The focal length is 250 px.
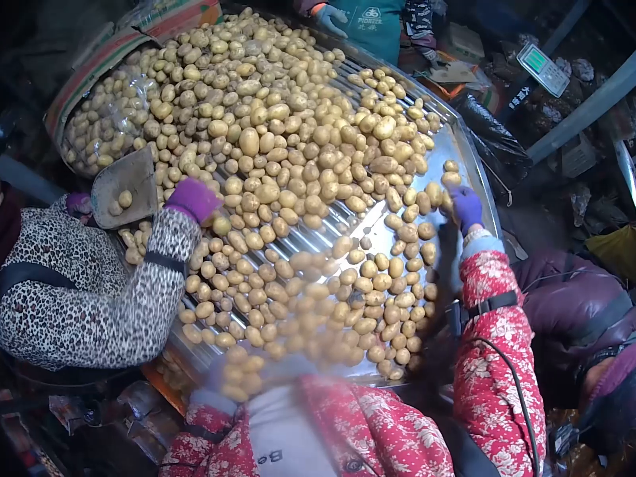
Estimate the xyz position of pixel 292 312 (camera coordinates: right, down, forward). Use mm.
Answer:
(-57, 163, 520)

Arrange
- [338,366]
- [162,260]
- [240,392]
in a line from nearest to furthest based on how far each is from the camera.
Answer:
[162,260], [240,392], [338,366]

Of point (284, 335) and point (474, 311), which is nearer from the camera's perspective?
point (474, 311)

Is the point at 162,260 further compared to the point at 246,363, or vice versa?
the point at 246,363

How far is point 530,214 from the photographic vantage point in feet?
4.33

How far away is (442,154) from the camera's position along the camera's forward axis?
0.62 meters

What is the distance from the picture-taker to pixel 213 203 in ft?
1.42

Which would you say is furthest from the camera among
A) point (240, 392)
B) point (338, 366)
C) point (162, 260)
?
point (338, 366)

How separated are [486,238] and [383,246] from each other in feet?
0.81

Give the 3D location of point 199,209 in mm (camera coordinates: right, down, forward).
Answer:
(-208, -51, 391)

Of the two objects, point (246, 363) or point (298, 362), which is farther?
point (298, 362)

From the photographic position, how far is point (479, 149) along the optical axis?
0.67 meters

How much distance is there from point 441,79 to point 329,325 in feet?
3.80

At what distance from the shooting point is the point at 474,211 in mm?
452

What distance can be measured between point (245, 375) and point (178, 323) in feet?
0.77

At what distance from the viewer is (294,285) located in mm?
530

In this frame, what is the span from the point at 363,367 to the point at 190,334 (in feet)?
1.38

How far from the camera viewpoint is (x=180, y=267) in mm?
342

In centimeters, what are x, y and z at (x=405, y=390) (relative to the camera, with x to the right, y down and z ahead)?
(21.1, 37.2, 48.8)

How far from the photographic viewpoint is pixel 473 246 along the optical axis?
15.67 inches

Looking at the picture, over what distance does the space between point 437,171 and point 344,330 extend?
0.50 metres

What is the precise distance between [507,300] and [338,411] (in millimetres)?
312

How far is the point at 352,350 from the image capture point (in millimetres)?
479
